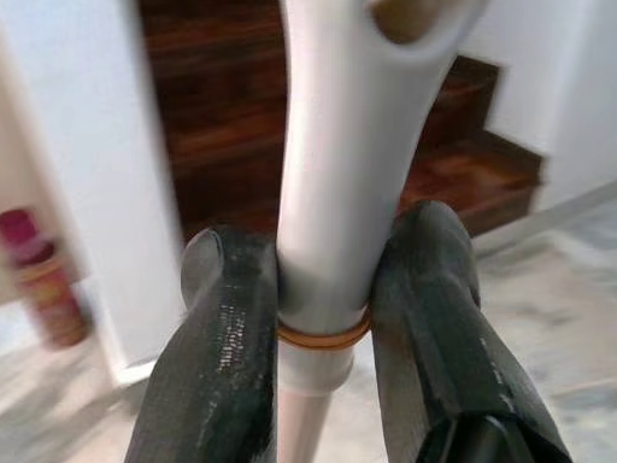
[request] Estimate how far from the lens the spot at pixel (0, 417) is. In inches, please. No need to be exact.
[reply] 36 in.
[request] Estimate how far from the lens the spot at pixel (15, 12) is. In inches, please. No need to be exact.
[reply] 20 in.
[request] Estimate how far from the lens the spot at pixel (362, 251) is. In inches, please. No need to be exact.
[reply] 3 in.
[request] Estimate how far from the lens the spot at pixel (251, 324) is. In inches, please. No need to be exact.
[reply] 3 in.
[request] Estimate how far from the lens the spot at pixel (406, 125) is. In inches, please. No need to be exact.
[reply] 3 in.
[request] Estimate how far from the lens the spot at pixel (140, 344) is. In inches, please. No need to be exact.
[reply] 34 in.
